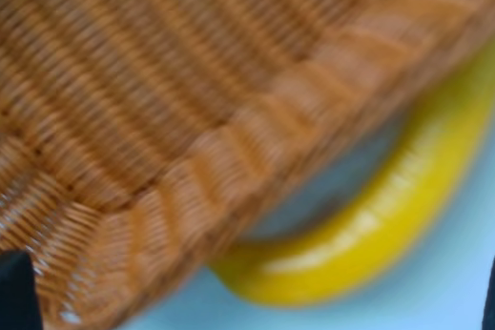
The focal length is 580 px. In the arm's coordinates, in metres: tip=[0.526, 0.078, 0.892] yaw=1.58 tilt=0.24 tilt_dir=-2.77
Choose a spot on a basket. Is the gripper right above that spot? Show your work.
Basket: at (249, 136)
Going straight down, the gripper lands at: (261, 167)
Offset right in the picture ≈ -0.006 m
Offset up in the picture ≈ 0.001 m
Picture right, in the arm's axes = (cos(yaw), sin(yaw)) = (cos(1.58), sin(1.58)) = (-0.009, 1.000)
Picture up, in the arm's axes = (-sin(yaw), cos(yaw)) = (-1.000, -0.009)
Move = offset right × picture right + offset up × picture up = -0.006 × (-0.009, 1.000) + 0.001 × (-1.000, -0.009) = (-0.001, -0.006) m
New position = tip + move = (0.526, 0.078) + (-0.001, -0.006) = (0.525, 0.072) m
Length of the move = √((-0.001)² + (-0.006)²) = 0.006 m
Lined up (within 0.02 m)? 0.006 < 0.02, so yes
